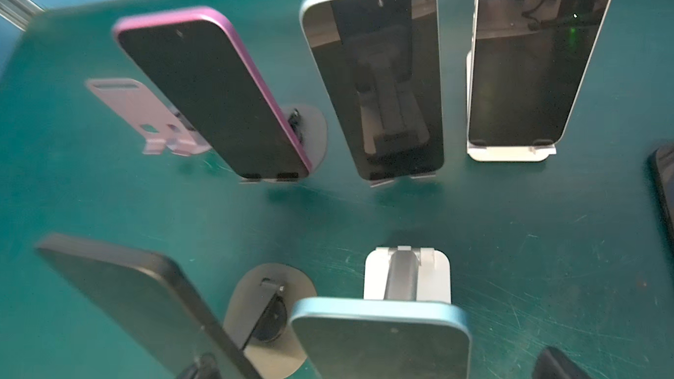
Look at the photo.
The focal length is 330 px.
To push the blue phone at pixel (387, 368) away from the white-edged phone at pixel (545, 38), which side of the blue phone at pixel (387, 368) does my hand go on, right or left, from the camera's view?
right

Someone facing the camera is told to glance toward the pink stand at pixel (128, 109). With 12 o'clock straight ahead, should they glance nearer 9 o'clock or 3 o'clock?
3 o'clock

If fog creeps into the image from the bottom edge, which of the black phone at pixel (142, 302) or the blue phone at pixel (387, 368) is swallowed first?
the blue phone

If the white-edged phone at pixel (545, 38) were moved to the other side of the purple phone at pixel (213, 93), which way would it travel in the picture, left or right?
left

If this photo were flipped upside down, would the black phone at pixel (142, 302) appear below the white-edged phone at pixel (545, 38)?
no

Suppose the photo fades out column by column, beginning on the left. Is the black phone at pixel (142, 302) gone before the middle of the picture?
yes

